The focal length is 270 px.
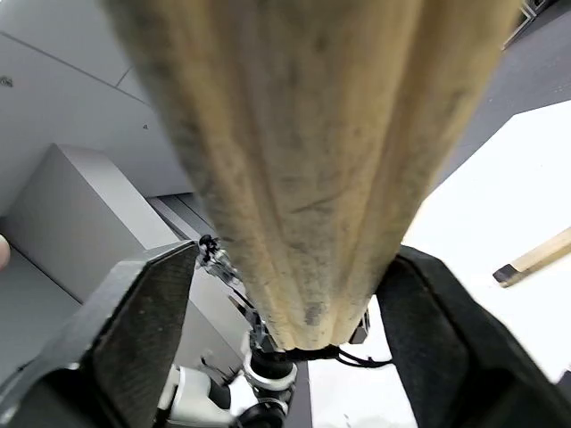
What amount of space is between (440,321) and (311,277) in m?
0.03

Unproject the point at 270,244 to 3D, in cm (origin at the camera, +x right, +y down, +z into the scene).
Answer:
(-0.3, 0.4, 6.7)

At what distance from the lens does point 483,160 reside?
2.039 ft

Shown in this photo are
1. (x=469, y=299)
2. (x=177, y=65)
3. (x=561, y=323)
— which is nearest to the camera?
(x=177, y=65)

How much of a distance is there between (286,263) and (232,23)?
0.05 metres

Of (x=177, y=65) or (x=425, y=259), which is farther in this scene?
(x=425, y=259)

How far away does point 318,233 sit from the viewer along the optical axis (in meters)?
0.06

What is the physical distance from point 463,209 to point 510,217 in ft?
0.38

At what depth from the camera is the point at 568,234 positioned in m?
0.30

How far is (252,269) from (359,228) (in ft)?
0.10

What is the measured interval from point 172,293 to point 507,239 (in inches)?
18.88

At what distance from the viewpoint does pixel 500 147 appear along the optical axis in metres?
0.60

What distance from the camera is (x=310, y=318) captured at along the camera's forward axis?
99mm

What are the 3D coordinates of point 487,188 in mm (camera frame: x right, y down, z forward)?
(396, -82, 527)

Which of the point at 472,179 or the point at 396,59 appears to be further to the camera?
the point at 472,179

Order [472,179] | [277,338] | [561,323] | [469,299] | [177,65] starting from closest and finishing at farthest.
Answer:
[177,65]
[469,299]
[277,338]
[561,323]
[472,179]

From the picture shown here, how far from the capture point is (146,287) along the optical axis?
0.218 feet

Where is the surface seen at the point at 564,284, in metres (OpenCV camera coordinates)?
(0.298, 0.057, 0.283)

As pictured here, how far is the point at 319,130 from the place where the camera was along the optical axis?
0.144 ft

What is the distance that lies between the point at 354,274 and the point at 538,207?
18.55 inches

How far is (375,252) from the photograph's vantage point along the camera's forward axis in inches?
2.75

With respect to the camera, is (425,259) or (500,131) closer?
(425,259)

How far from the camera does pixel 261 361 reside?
1.116ft
